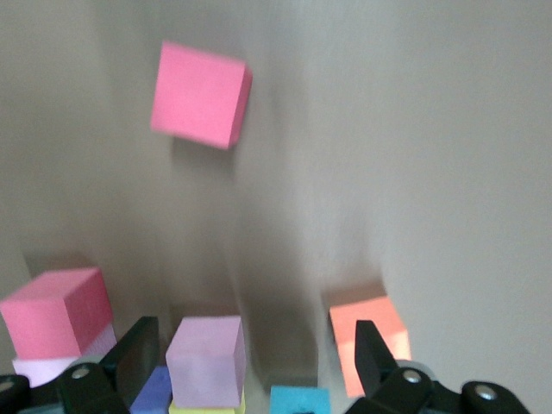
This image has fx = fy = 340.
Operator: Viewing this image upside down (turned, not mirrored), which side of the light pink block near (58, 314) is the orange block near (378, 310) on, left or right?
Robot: Left.
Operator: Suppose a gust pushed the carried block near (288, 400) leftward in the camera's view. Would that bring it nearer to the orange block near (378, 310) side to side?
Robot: No.
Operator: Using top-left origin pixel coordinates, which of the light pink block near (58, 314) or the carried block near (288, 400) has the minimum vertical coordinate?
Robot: The light pink block.
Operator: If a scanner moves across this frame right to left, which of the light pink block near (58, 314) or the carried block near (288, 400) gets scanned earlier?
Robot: The carried block.
